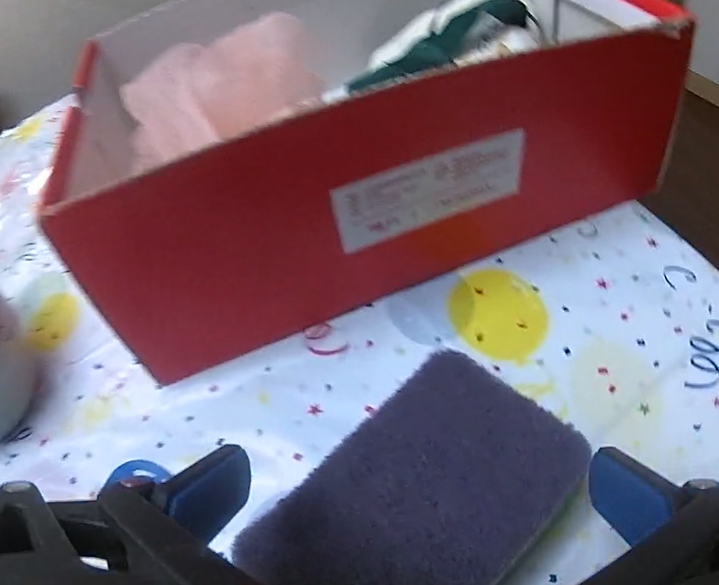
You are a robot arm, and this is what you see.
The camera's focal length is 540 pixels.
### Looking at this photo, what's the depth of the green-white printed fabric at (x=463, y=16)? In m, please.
0.261 metres

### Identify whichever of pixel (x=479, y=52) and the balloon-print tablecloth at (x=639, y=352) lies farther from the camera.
Pixel (x=479, y=52)

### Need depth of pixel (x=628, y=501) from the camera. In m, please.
0.101 metres

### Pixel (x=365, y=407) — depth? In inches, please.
8.4 inches

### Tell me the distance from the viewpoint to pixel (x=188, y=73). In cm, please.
21.1 centimetres

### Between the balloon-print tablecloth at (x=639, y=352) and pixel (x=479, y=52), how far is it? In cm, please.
17.7 centimetres

